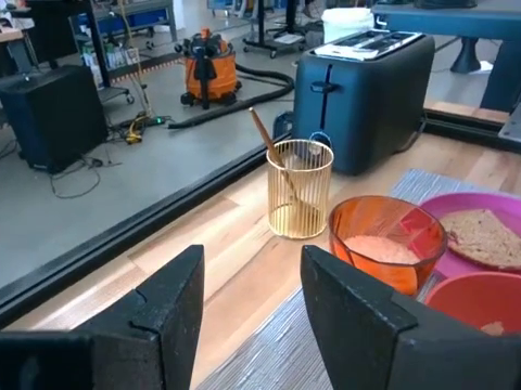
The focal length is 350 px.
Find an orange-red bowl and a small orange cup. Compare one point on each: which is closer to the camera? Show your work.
Orange-red bowl: pixel (482, 298), depth: about 28.8 cm
Small orange cup: pixel (376, 216), depth: about 32.5 cm
Compare the depths: 28.8 < 32.5
Closer to the camera: orange-red bowl
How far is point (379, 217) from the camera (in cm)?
32.4
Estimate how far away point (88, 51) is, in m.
3.649
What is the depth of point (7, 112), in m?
2.315
